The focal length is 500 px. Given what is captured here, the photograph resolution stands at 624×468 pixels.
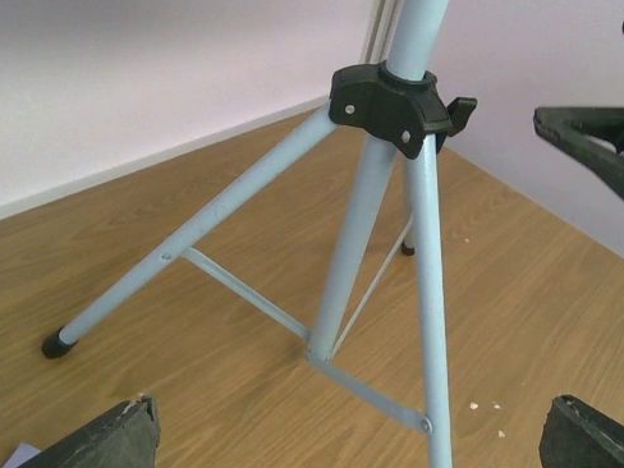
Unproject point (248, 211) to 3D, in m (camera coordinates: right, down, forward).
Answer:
(-0.069, -0.024, 0.562)

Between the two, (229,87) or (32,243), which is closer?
(32,243)

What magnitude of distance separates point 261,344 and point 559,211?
1.687ft

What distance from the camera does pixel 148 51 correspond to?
544 millimetres

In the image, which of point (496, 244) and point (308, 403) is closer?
point (308, 403)

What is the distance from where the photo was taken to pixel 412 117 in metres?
0.230

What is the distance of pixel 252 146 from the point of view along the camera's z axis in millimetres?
654

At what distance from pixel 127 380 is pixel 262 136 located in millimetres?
380

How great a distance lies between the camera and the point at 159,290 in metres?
0.463

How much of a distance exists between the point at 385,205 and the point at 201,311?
10.56 inches

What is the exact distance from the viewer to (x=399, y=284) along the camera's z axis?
519mm

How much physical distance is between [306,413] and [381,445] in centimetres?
6.5

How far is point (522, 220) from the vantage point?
0.642 meters

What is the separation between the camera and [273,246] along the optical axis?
0.529m

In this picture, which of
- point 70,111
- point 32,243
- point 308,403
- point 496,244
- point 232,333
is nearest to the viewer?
point 308,403

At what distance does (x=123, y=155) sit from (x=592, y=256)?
0.587m

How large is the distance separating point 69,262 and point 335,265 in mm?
283

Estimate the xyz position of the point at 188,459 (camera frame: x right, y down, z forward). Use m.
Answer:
(-0.088, 0.161, 0.358)

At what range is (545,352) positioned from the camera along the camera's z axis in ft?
1.591

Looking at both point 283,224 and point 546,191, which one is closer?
point 283,224

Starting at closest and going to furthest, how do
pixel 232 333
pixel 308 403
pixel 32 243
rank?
pixel 308 403 < pixel 232 333 < pixel 32 243

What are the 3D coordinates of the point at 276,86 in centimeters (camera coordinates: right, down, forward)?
(-4.9, -20.9, 72.3)

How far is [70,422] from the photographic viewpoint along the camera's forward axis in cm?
36.4
